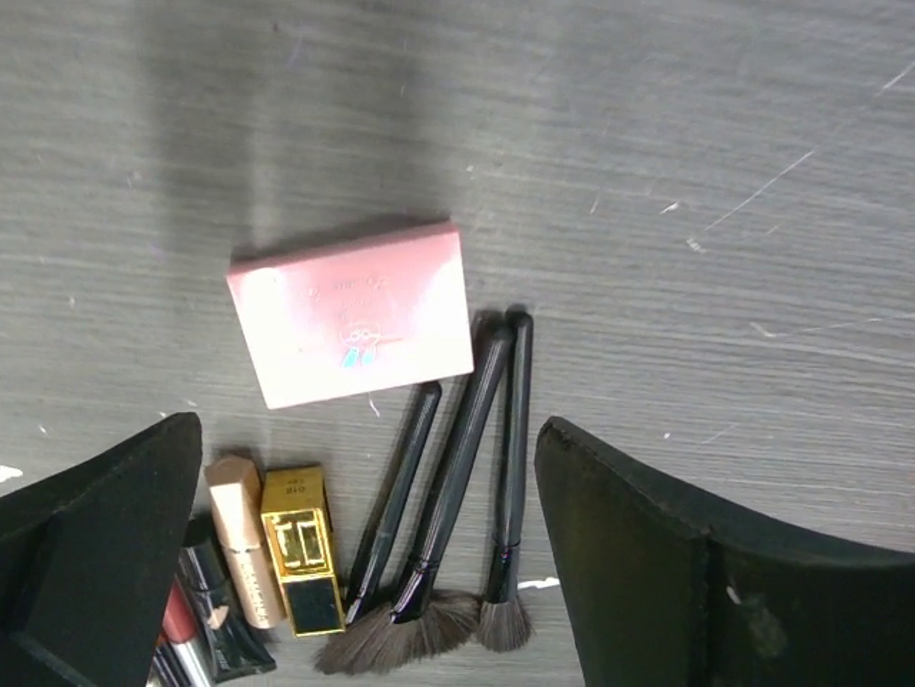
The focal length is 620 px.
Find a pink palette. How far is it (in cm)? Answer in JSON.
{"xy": [350, 308], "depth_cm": 19.9}
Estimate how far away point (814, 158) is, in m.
0.196
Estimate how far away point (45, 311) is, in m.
0.203
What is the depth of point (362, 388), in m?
0.213
